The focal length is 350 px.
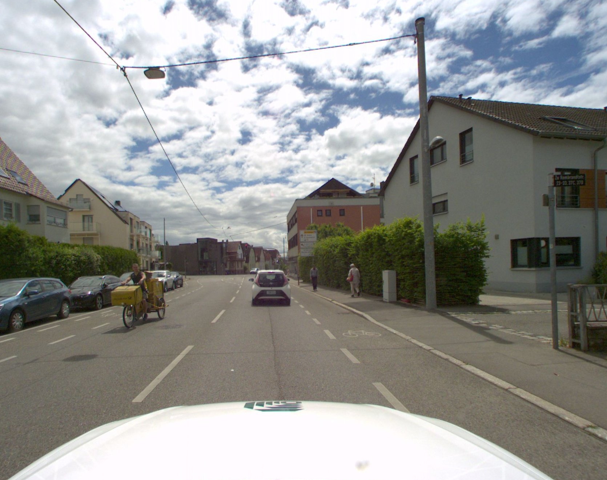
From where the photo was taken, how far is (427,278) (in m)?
11.6

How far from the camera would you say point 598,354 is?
19.5ft

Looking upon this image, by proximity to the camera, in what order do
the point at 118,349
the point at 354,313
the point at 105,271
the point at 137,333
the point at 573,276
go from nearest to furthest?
the point at 118,349 → the point at 137,333 → the point at 354,313 → the point at 573,276 → the point at 105,271

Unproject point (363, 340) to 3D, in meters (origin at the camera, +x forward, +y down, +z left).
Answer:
(7.50, 2.11, -1.23)

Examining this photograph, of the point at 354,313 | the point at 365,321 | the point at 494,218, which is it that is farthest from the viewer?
the point at 494,218

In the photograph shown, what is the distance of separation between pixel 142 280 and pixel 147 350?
4.32 m

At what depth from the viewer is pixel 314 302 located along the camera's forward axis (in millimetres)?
15887

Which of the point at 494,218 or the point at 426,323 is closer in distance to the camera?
the point at 426,323

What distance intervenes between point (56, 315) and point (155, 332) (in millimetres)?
5872

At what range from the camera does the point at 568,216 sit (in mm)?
16199

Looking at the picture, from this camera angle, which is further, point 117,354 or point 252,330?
point 252,330

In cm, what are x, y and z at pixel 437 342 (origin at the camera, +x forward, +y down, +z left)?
(709, 199, -259)

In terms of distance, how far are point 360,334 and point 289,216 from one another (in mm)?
51319

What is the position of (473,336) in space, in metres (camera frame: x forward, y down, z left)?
(7.50, 1.99, -3.45)

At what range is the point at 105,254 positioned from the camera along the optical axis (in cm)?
2334

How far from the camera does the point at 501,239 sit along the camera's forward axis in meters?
17.3

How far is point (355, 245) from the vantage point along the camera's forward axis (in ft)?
61.9

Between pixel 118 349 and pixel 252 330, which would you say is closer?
pixel 118 349

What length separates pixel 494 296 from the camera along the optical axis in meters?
14.6

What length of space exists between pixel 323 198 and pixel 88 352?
1692 inches

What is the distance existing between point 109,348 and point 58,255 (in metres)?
14.0

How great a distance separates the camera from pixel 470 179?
19075mm

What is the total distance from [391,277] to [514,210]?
695 centimetres
